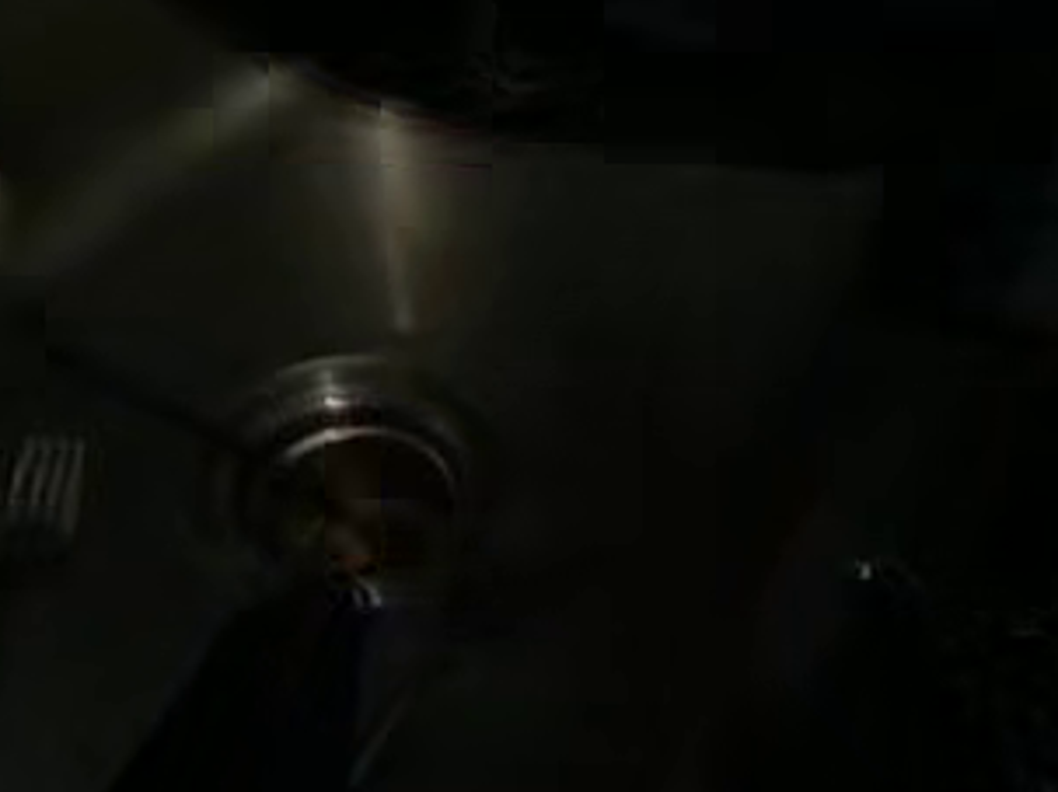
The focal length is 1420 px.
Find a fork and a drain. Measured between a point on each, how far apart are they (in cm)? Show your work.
Fork: at (47, 479), depth ≈ 41.8 cm
Drain: at (347, 479), depth ≈ 43.3 cm
Gap across the image ≈ 8.7 cm
Depth gap = 43.3 − 41.8 = 1.5 cm
Total distance = √(gap across the image² + depth gap²) = √(8.7² + 1.5²) = 8.8 cm
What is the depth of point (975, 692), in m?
0.085
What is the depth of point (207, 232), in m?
0.500
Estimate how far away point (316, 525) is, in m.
0.420
